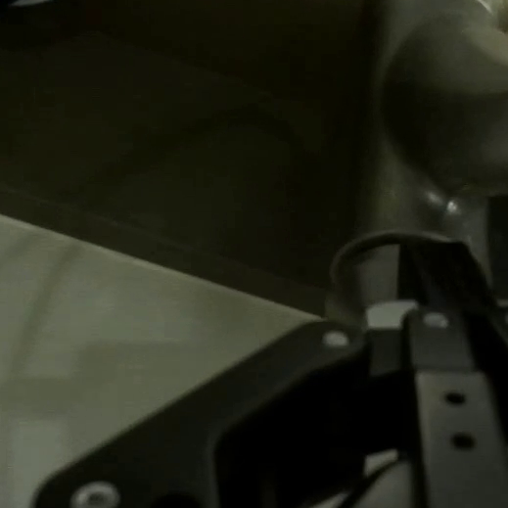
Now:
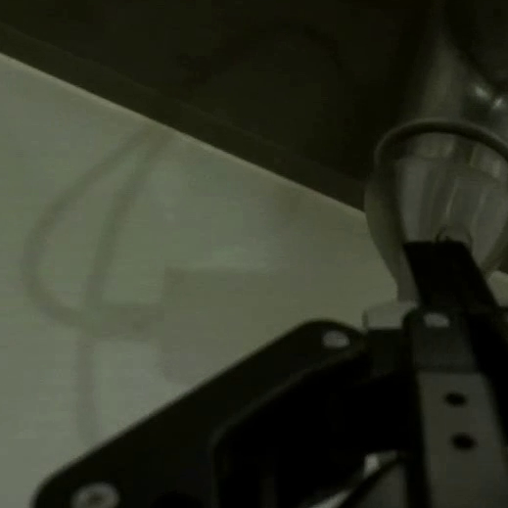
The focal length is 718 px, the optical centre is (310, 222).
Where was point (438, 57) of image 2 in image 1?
[384, 163]
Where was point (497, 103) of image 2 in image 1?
[450, 207]
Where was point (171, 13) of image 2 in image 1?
[93, 126]
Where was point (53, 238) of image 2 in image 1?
out of view
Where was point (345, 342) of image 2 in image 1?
on the gripper
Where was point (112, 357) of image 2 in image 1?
out of view
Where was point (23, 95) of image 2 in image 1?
out of view
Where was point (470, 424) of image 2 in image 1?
on the gripper
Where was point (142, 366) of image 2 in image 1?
out of view
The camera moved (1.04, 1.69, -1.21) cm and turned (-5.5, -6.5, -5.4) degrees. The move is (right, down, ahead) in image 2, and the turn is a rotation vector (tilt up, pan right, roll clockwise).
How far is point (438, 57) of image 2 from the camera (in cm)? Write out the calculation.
Match in image 1: (384, 163)
Lens distortion: small
Without the rotation = (384, 163) rotated by (5.5, 6.5, 5.4) degrees = (478, 102)
Disparity in y = 102 − 57 = 45 px
Pixels from centre = 102 − 222 = -120 px
Depth = (focal length × move down − pixels from centre × move ahead) ÷ disparity = (718 × 1.69 − (-120) × (-1.21)) ÷ 45 = (1213.42 − 145.2) ÷ 45 = 1068.22 ÷ 45 = 23.7 cm
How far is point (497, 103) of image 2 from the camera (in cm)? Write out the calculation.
Match in image 1: (450, 207)
Lens distortion: small
Without the rotation = (450, 207) rotated by (5.5, 6.5, 5.4) degrees = (542, 154)
Disparity in y = 154 − 103 = 51 px
Pixels from centre = 154 − 222 = -68 px
Depth = (focal length × move down − pixels from centre × move ahead) ÷ disparity = (718 × 1.69 − (-68) × (-1.21)) ÷ 51 = (1213.42 − 82.28) ÷ 51 = 1131.14 ÷ 51 = 22.2 cm
